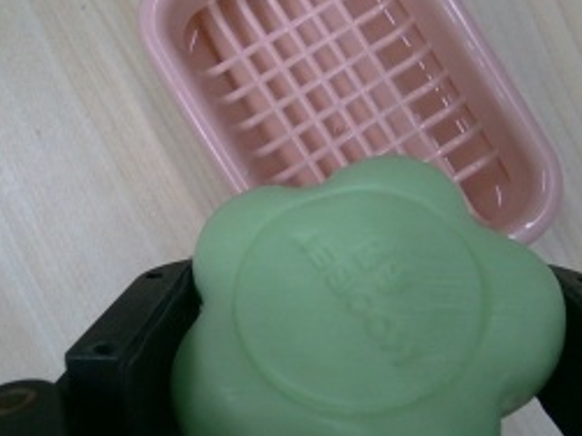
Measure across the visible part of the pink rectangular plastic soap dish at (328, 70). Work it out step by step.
True size ≈ 11.1 cm
Opposite edges: (148, 49), (531, 118)
Size in the image = √((531 − 148)² + (118 − 49)²) = 389 px
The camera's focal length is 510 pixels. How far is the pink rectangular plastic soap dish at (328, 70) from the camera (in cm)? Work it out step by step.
Depth = focal length × true size ÷ size in the image = 510 × 11.1 ÷ 389 = 14.6 cm
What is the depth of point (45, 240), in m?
0.17
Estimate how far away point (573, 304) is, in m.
0.08
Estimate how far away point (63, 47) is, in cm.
17.1
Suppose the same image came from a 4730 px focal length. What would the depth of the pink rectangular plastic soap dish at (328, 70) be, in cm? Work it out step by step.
Depth = focal length × true size ÷ size in the image = 4730 × 11.1 ÷ 389 = 135.0 cm
